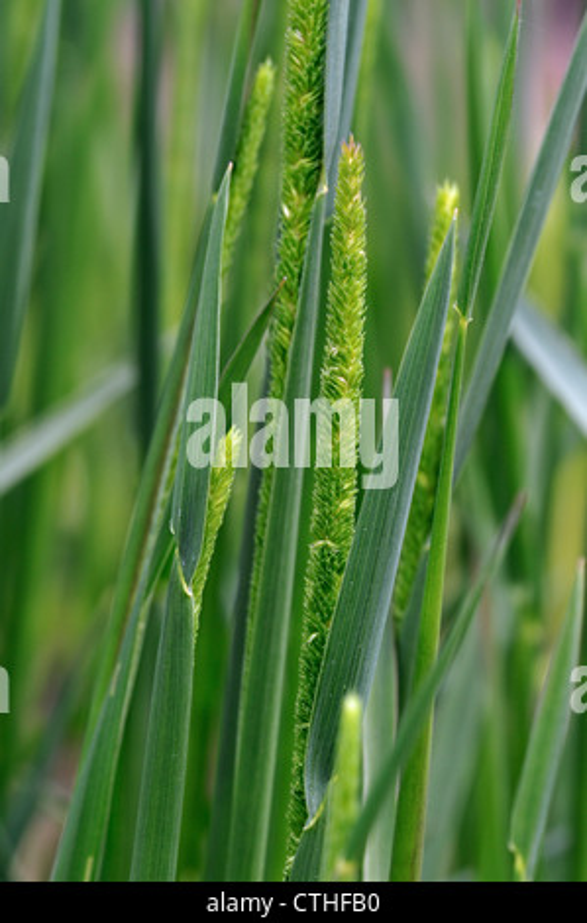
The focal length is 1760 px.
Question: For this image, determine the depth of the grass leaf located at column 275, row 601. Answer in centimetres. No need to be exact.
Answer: 26

